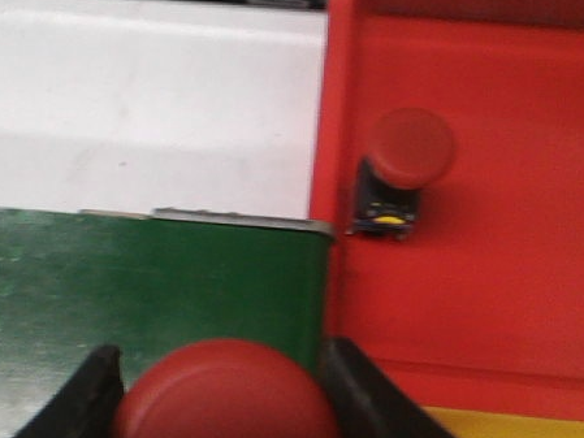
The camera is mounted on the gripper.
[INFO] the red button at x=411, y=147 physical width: 0.04 metres.
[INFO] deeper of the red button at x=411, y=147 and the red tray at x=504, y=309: The red tray.
